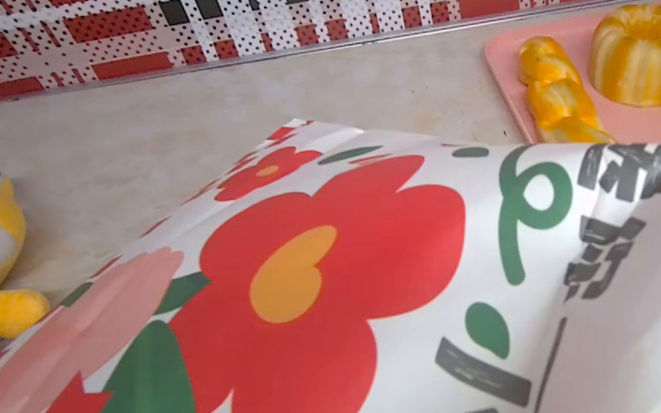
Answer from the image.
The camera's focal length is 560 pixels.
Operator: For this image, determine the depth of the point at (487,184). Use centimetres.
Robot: Roughly 14.9 centimetres
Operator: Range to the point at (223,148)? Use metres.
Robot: Roughly 0.510 metres
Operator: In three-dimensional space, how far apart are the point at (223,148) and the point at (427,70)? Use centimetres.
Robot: Roughly 18.4 centimetres
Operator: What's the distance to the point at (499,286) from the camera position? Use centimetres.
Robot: Roughly 13.0 centimetres
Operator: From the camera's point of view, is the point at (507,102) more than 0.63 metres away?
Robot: No
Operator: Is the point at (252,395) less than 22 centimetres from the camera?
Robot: Yes
